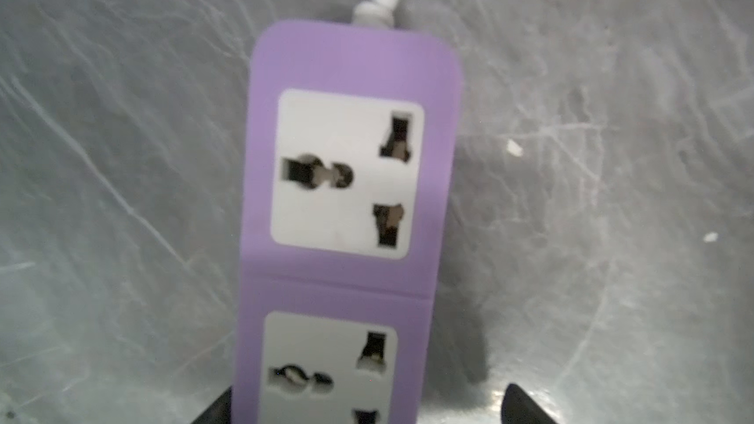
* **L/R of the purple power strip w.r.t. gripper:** left
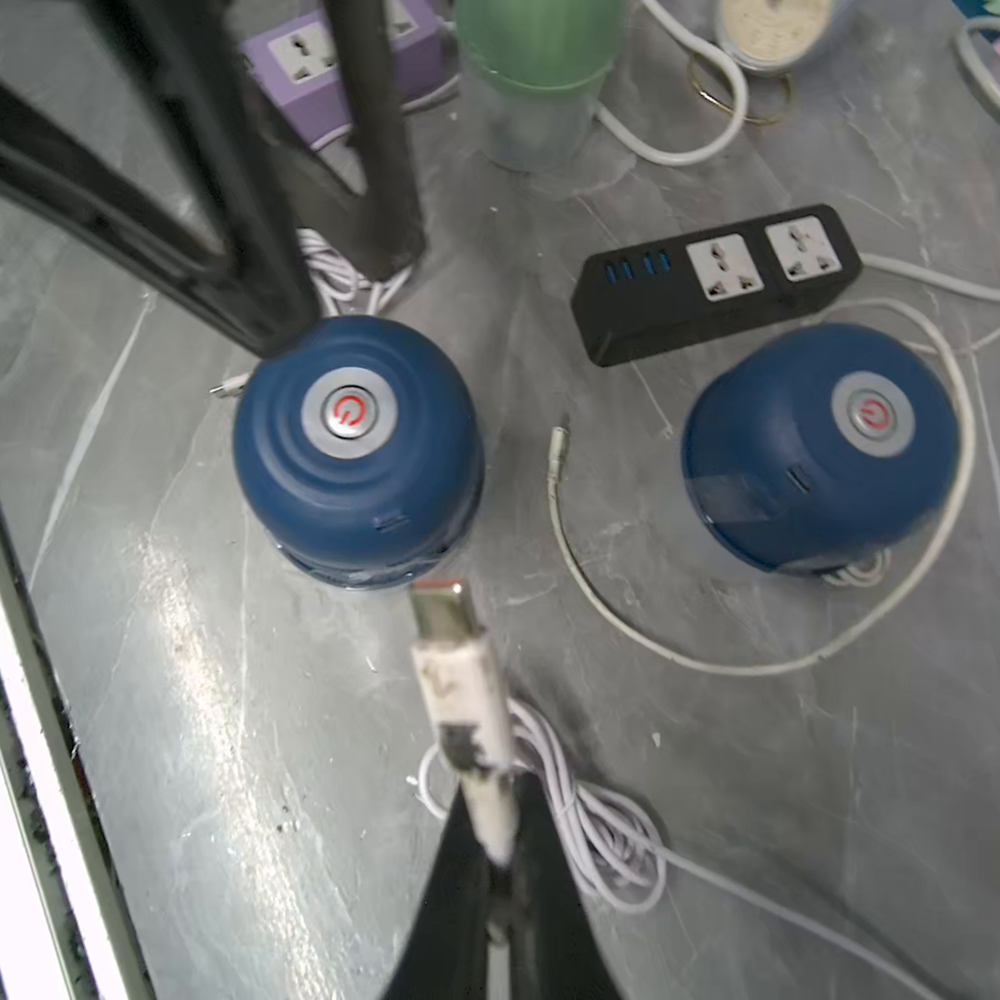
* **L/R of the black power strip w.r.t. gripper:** right
